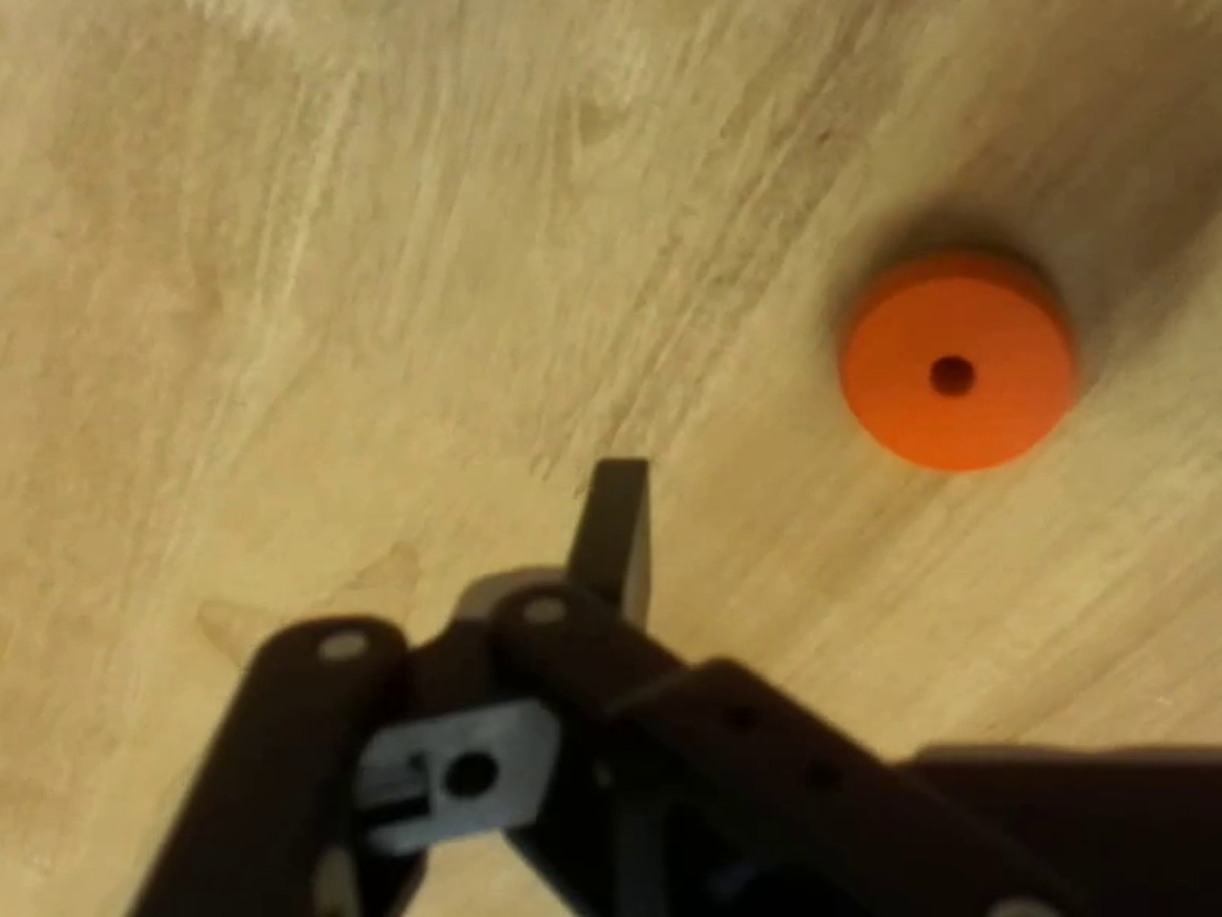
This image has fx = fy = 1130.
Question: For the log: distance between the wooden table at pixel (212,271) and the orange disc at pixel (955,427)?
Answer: 5.4 inches

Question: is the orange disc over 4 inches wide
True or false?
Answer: False

